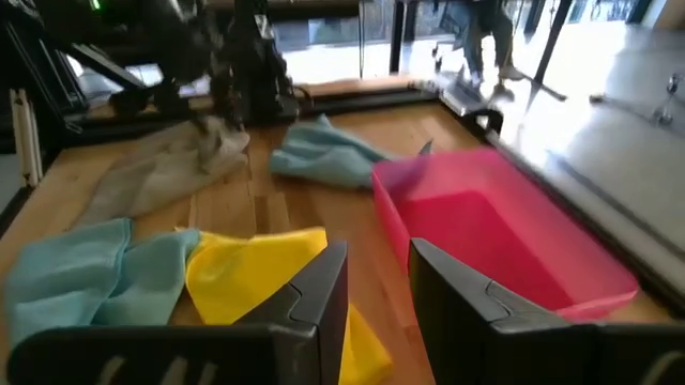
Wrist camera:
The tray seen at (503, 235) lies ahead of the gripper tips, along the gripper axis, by twelve inches.
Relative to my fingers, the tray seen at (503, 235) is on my right.
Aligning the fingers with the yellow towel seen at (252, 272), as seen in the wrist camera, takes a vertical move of six inches down.
